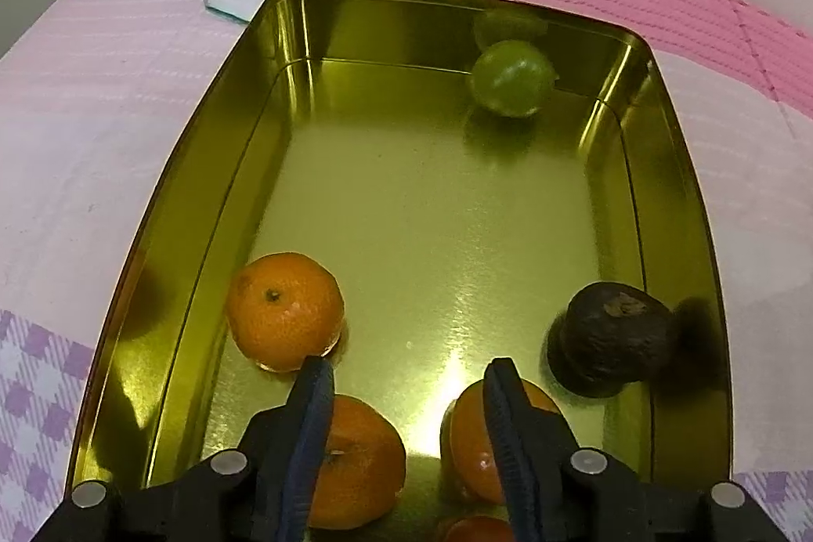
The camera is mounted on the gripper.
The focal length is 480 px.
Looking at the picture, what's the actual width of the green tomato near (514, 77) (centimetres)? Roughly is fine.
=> Around 4 cm, I'd say.
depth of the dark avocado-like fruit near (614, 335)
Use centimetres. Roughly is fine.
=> Depth: 14 cm.
